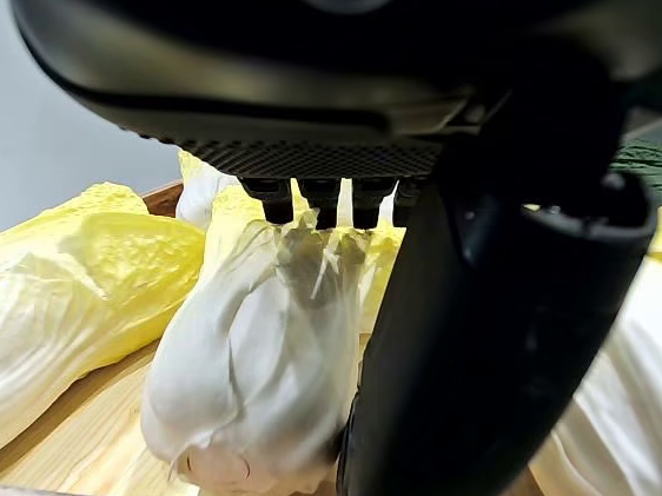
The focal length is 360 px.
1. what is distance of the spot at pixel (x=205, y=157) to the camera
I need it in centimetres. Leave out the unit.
7.9
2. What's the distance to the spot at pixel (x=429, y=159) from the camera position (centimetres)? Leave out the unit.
6.9
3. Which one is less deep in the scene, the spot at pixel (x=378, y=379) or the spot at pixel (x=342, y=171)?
spot at pixel (x=378, y=379)
